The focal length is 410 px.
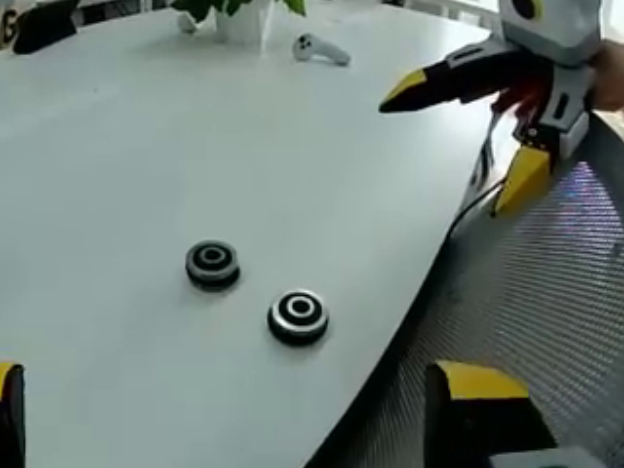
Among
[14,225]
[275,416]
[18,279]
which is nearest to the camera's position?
[275,416]

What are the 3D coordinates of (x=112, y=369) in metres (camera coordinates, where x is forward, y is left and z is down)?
(0.249, 0.132, 0.097)

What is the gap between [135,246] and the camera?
34.3 cm

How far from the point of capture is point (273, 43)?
3.002ft

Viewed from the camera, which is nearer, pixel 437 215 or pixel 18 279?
pixel 18 279

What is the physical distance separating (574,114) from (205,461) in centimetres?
31.8

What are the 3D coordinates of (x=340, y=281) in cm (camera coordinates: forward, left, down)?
(34.6, -2.4, 4.0)

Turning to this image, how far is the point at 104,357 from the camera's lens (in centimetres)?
25.4

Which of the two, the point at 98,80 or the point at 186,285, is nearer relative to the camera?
the point at 186,285

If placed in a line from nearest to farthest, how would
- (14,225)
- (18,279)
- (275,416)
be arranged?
1. (275,416)
2. (18,279)
3. (14,225)

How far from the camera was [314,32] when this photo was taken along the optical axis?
104.9 cm

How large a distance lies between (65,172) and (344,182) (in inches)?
12.86

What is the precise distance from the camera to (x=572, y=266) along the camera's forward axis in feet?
0.775

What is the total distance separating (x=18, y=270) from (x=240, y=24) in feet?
2.544

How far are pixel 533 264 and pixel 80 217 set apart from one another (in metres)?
0.403

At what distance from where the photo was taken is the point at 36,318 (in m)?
0.263

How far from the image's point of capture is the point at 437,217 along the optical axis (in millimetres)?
434

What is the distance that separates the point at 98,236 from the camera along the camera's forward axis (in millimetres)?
344

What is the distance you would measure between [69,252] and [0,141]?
29.9cm

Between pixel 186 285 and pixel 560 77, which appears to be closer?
pixel 560 77

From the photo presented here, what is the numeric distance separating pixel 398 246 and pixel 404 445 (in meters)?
0.194

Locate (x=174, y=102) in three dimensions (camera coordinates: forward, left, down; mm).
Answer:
(592, 211, -204)

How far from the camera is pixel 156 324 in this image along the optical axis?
285 mm
